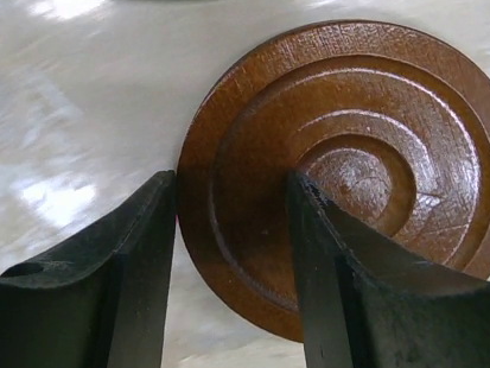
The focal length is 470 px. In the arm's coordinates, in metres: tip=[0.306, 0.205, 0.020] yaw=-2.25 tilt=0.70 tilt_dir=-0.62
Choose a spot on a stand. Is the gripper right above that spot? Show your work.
Stand: pixel (258, 120)
Going straight down, the gripper lands at: (233, 182)
Offset right in the picture ≈ 0.008 m
Offset up in the picture ≈ 0.020 m
Picture right, in the arm's axes = (cos(yaw), sin(yaw)) = (cos(-2.25), sin(-2.25)) = (-0.628, -0.778)
Picture up, in the arm's axes = (-sin(yaw), cos(yaw)) = (0.778, -0.628)
Move = offset right × picture right + offset up × picture up = 0.008 × (-0.628, -0.778) + 0.020 × (0.778, -0.628) = (0.011, -0.019) m
Target = tip + move = (0.306, 0.205) + (0.011, -0.019) = (0.317, 0.186) m
Length of the move = √(0.011² + (-0.019)²) = 0.022 m
Lined up (within 0.02 m)? 0.022 ≥ 0.02, so no
